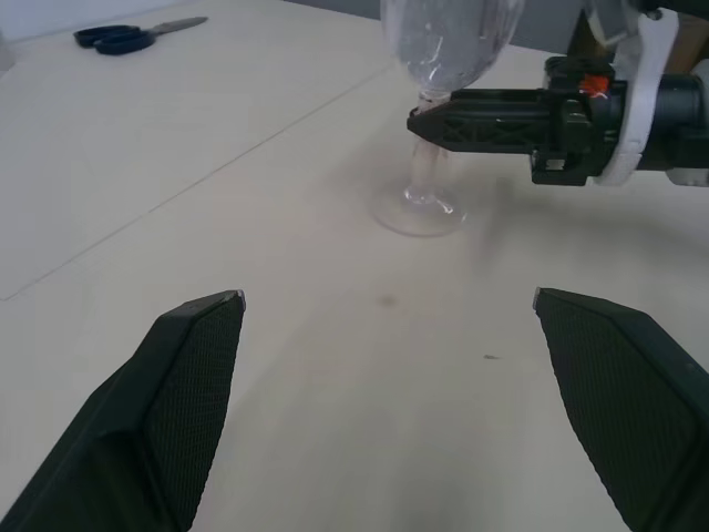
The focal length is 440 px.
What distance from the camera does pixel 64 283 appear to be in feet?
0.792

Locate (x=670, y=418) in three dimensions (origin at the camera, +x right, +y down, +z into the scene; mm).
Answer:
(45, 21, 61)

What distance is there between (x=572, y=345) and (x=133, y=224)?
0.270 m

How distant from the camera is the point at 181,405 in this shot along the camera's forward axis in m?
0.067

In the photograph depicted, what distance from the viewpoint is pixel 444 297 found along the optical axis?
0.250 meters

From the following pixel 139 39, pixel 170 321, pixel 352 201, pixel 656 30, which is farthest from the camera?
pixel 139 39

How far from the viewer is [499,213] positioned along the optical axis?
305mm

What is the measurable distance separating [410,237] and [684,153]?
0.152 metres

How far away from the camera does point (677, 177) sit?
9.28 inches

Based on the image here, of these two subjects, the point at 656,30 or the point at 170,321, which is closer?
the point at 170,321

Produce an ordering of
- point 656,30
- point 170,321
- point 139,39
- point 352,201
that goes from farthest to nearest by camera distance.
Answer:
1. point 139,39
2. point 352,201
3. point 656,30
4. point 170,321

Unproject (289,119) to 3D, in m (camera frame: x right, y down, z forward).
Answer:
(-0.061, -0.138, 0.399)

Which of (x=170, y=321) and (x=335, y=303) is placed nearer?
(x=170, y=321)

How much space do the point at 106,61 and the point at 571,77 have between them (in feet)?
1.647

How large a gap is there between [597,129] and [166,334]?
22.5 centimetres

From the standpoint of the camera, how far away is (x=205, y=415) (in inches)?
2.99

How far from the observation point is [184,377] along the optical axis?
69 millimetres

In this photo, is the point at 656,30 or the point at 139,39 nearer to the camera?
the point at 656,30

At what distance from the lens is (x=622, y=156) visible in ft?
0.719

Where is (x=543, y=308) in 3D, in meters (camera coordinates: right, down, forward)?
(0.044, 0.009, 0.102)

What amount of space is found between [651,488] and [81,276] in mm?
272

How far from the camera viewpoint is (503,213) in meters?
0.305

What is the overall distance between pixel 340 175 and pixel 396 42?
0.424ft
